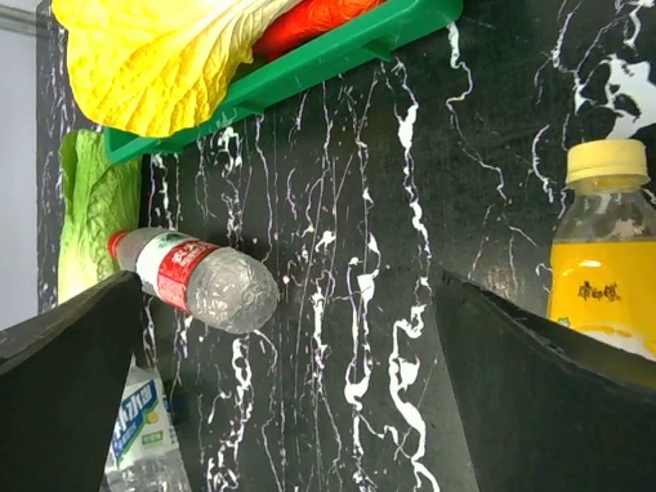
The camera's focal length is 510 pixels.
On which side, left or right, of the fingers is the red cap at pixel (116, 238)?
left

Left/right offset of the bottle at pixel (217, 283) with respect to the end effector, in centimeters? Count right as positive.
-5.5

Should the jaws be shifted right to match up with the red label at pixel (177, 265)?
no

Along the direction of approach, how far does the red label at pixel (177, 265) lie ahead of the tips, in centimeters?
15.3

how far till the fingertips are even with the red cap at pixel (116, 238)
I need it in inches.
9.3

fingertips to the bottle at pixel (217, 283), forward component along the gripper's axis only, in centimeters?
12.3

